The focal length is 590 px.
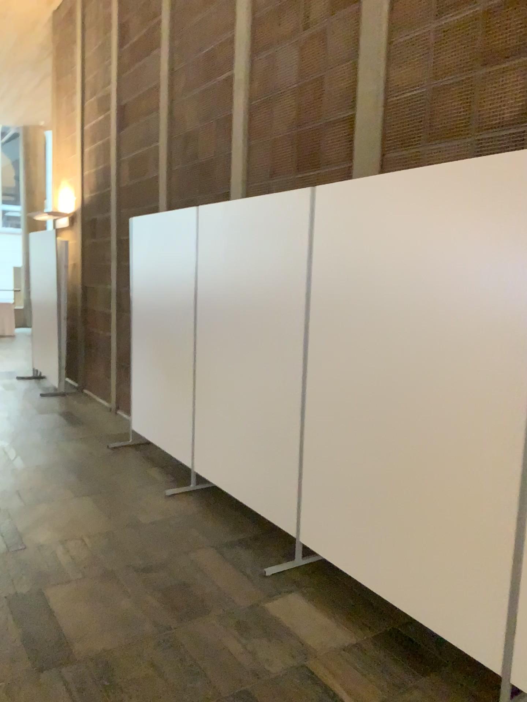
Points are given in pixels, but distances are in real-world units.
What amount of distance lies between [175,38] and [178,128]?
2.28 feet

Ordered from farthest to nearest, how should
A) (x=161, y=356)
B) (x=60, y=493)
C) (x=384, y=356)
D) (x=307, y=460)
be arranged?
1. (x=161, y=356)
2. (x=60, y=493)
3. (x=307, y=460)
4. (x=384, y=356)

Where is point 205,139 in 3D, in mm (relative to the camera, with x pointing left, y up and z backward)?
(429, 1529, -4293)

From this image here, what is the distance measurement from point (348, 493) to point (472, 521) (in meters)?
0.69

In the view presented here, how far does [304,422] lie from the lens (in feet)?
9.72

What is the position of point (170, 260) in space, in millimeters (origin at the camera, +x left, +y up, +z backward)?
(686, 643, -4270)

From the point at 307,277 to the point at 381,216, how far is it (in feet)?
1.82

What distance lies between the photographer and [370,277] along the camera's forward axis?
252 centimetres

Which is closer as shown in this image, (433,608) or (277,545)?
(433,608)

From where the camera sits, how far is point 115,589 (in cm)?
275

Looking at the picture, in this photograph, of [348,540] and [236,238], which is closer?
[348,540]

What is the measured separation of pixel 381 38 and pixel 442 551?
7.46ft

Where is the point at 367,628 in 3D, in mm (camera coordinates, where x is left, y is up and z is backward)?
(-441, -1194, -2512)

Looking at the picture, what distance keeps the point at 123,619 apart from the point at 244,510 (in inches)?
48.4

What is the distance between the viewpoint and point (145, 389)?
4.85 m

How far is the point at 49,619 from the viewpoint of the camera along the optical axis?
2.51 meters

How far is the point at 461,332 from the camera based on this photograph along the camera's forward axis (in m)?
2.13

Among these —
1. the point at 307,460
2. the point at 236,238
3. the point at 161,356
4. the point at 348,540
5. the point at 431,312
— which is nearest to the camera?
the point at 431,312

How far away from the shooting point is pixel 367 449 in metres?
2.58

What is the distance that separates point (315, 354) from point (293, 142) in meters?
1.30

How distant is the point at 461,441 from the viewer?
7.05 ft

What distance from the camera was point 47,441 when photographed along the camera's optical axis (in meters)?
4.99

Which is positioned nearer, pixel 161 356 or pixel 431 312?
pixel 431 312
